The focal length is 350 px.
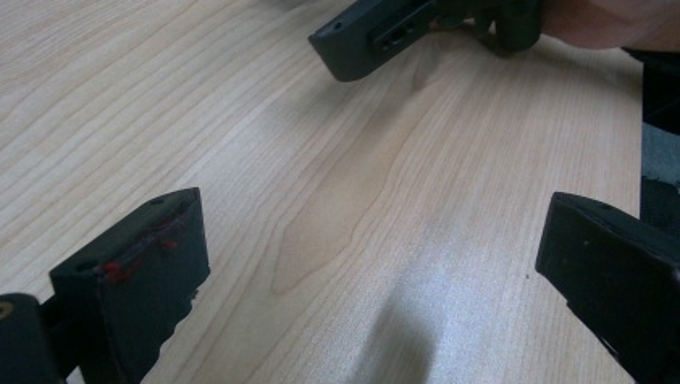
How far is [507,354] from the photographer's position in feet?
0.407

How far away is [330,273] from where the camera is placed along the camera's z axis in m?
0.126

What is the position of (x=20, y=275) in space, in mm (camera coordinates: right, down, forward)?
(-97, 25, 106)

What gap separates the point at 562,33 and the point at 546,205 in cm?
10.2

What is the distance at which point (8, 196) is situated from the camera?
11.7cm

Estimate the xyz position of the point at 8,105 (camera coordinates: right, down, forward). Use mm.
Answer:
(-129, -34, 135)

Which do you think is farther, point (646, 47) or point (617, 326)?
point (646, 47)

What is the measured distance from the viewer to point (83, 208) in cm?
12.0

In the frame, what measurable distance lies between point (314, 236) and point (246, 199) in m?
0.030

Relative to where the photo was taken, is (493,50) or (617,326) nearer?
(617,326)

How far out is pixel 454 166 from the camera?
167 mm

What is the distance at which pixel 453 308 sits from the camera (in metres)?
0.129

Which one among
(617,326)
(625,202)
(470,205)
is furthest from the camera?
(625,202)

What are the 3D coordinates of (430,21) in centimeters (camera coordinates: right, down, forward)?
(3.2, -6.0, 12.3)

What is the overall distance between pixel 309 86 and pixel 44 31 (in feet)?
0.402

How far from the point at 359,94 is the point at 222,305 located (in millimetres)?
120

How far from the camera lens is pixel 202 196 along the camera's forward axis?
5.21 inches

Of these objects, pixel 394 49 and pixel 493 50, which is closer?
pixel 394 49

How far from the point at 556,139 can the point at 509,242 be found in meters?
0.083

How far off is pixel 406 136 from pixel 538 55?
0.139 meters

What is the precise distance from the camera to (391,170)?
0.520 feet

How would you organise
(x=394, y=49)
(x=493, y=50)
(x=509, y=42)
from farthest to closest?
(x=493, y=50) → (x=509, y=42) → (x=394, y=49)

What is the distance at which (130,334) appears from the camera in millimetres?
58
